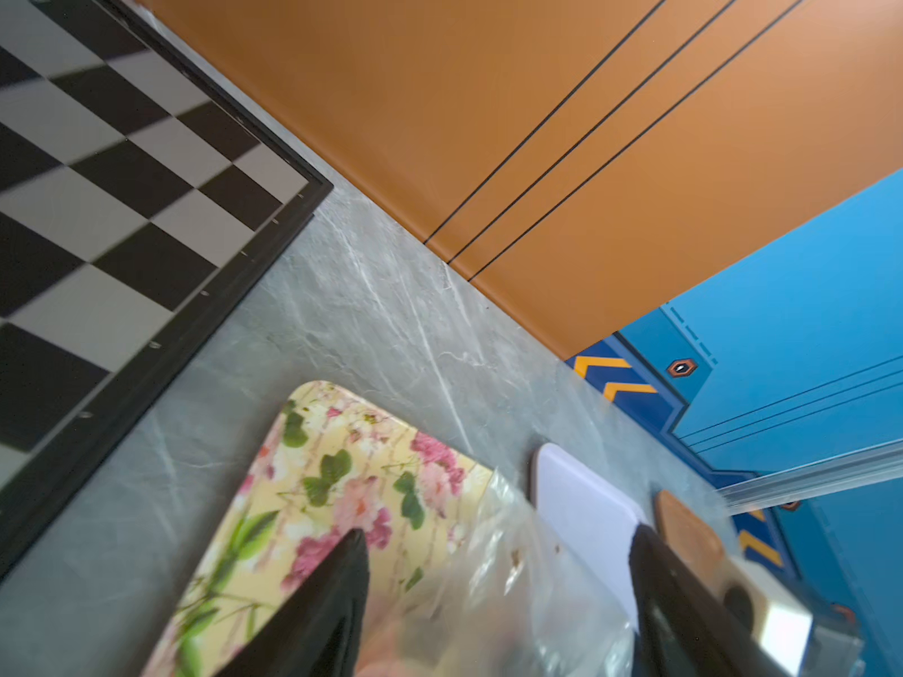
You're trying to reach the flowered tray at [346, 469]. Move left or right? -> left
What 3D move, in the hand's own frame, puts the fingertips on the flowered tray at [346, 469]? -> 10.0 cm left, 9.6 cm down, 11.9 cm forward
